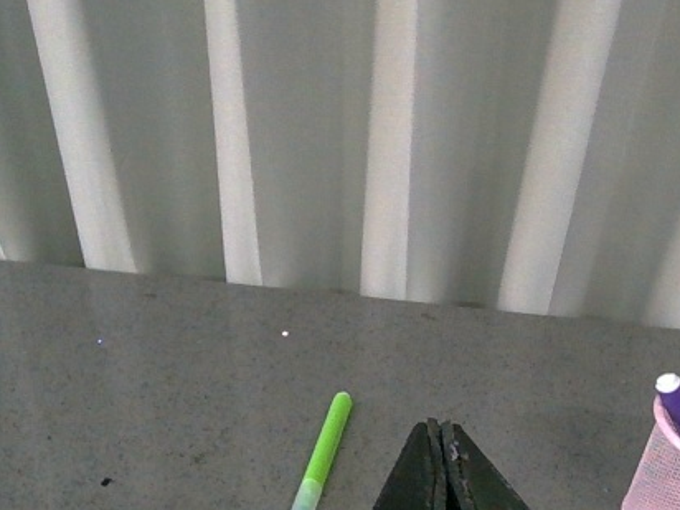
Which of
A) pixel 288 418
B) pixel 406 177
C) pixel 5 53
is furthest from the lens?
pixel 5 53

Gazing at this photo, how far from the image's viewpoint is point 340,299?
2.259 feet

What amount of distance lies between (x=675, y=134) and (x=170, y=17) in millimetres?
472

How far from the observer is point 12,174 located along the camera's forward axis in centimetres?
69.5

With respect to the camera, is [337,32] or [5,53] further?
[5,53]

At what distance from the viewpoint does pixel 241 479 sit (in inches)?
17.88

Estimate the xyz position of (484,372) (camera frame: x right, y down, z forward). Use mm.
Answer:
(129, 105, 577)

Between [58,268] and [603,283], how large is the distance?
58.7cm

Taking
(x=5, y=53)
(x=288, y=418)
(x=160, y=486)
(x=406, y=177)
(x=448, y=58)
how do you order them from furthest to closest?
(x=5, y=53) → (x=406, y=177) → (x=448, y=58) → (x=288, y=418) → (x=160, y=486)

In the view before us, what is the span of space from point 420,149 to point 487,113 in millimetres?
75

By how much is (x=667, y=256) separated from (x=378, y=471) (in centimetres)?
38.8

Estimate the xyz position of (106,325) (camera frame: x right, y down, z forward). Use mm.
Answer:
(-221, 68, 630)

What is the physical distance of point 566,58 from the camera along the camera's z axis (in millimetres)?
550

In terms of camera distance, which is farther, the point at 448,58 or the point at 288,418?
the point at 448,58

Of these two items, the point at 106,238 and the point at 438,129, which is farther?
the point at 106,238

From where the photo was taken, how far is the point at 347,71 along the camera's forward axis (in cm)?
60.8

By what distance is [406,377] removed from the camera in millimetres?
566

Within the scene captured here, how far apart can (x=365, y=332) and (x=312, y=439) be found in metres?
0.161

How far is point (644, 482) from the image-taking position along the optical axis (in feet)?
1.306

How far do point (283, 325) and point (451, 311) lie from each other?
0.173 meters

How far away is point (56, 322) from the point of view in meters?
0.634

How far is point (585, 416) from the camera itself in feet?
1.717

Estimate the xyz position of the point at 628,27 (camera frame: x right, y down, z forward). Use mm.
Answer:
(230, -181, 530)
